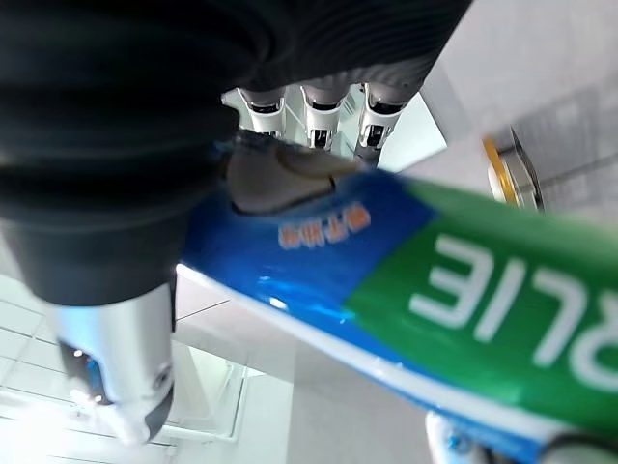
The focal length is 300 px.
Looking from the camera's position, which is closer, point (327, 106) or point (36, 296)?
point (36, 296)

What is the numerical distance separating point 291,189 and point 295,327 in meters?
0.041

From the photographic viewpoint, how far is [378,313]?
79mm

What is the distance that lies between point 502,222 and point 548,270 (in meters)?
0.014

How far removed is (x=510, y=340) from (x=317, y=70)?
3.28 inches

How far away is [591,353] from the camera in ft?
0.209

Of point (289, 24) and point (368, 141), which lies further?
point (368, 141)

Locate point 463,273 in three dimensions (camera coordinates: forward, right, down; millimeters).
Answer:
(75, 42, 6)

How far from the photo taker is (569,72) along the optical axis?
46.4 centimetres

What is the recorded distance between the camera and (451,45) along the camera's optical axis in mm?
470

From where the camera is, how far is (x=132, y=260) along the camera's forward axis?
0.063m

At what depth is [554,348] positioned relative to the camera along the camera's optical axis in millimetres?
67

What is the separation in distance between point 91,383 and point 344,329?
2.62 inches

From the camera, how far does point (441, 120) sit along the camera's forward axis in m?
0.568

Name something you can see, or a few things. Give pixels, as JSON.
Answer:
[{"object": "shiny printed tube", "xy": [407, 290]}]

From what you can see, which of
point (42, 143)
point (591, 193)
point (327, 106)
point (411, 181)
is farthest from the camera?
point (591, 193)

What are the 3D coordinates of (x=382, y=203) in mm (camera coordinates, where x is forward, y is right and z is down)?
(86, 25, -12)

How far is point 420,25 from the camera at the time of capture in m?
0.078
